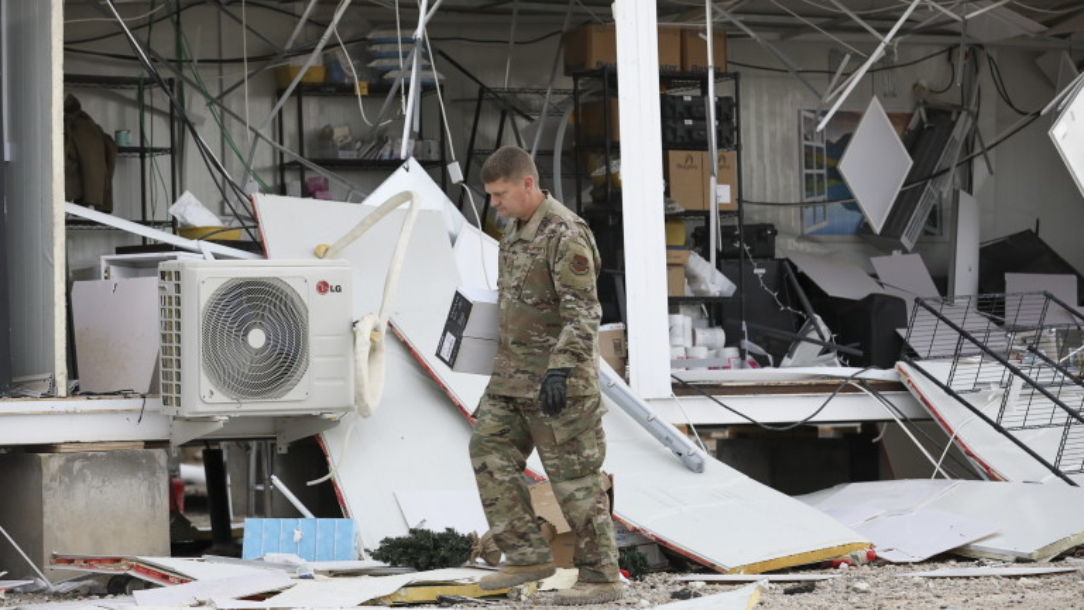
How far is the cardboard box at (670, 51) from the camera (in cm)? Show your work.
Endpoints: (669, 27), (669, 70)
Physical size ≈ 31.5 cm
Size in the image = 70 - 27 = 43 px
Focal length ≈ 3180 px
Distance = focal length × physical size / size in the image = 3180 × 31.5 / 43 = 2329.5 cm
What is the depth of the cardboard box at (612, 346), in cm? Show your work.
Endpoints: (617, 322), (620, 376)
Physical size ≈ 30.3 cm
Size in the image = √((620 - 617)² + (376 - 322)²) = 54 px
Distance = focal length × physical size / size in the image = 3180 × 30.3 / 54 = 1784.3 cm
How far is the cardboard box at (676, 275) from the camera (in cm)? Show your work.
Endpoints: (678, 248), (678, 297)
Physical size ≈ 33.1 cm
Size in the image = 297 - 248 = 49 px
Distance = focal length × physical size / size in the image = 3180 × 33.1 / 49 = 2148.1 cm
